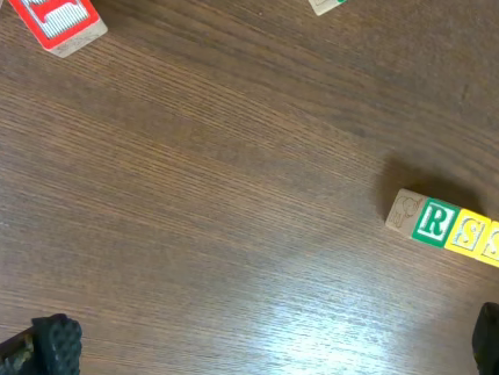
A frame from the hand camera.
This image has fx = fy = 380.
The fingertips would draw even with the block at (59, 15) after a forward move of 12.0 cm.
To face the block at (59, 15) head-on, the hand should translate 9.3 cm to the left and 7.3 cm up.
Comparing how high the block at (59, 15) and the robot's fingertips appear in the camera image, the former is higher.
